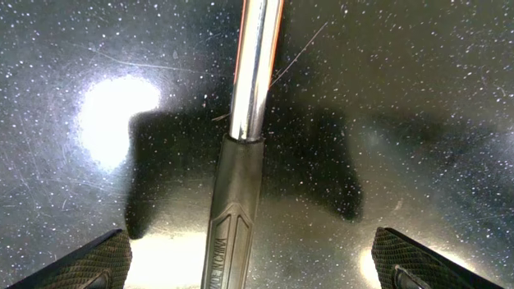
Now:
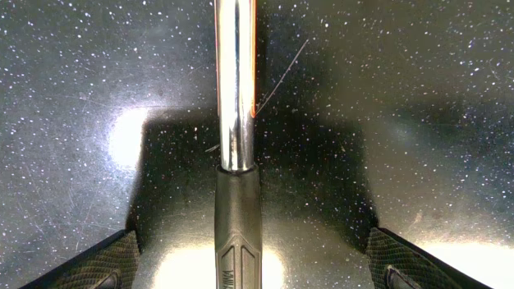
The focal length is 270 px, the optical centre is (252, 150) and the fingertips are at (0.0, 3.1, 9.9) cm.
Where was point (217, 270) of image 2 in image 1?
[210, 238]
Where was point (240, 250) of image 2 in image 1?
[236, 219]
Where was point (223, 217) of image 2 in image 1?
[225, 185]
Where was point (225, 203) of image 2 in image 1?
[229, 171]
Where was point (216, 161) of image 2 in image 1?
[221, 131]
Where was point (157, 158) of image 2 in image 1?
[161, 122]
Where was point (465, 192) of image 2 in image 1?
[442, 185]
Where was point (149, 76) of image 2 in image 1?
[166, 36]
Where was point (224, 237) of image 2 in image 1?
[222, 205]
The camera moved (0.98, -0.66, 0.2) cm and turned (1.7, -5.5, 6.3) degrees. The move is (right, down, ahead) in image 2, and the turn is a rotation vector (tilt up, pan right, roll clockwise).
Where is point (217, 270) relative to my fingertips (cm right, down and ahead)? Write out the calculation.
In image 1: (210, 238)
Lens distortion: small
Without the rotation = (210, 238) rotated by (-1.7, 5.5, -6.3) degrees = (246, 249)
Disparity in x = 246 - 217 = 29 px
Pixels from centre = 246 - 252 = -6 px
Depth = (focal length × move right - pixels from centre × move ahead) / disparity = (270 × 0.98 - (-6) × 0.2) / 29 = (264.6 - (-1.2)) / 29 = 265.8 / 29 = 9.2 cm
Right of the camera = (x - centre x) × depth / focal length = (217 - 252) × 9.2 / 270 = -1.2 cm
Down from the camera = (y - centre y) × depth / focal length = (270 - 150) × 9.2 / 270 = 4.1 cm
From the fingertips = (right, down, depth) - fingertips = (-1.2, 4.1, 9.2) - (0.0, 3.1, 9.9) = (-1.2, 1.0, -0.7) cm
Between the fingers? yes
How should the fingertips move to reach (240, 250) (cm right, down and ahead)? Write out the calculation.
In image 1: (236, 219)
Lens distortion: small
Without the rotation = (236, 219) rotated by (-1.7, 5.5, -6.3) degrees = (270, 228)
Disparity in x = 270 - 240 = 30 px
Pixels from centre = 270 - 252 = 18 px
Depth = (focal length × move right - pixels from centre × move ahead) / disparity = (270 × 0.98 - 18 × 0.2) / 30 = (264.6 - 3.6) / 30 = 261 / 30 = 8.7 cm
Right of the camera = (x - centre x) × depth / focal length = (240 - 252) × 8.7 / 270 = -0.4 cm
Down from the camera = (y - centre y) × depth / focal length = (250 - 150) × 8.7 / 270 = 3.2 cm
From the fingertips = (right, down, depth) - fingertips = (-0.4, 3.2, 8.7) - (0.0, 3.1, 9.9) = (-0.4, 0.1, -1.2) cm
Between the fingers? yes
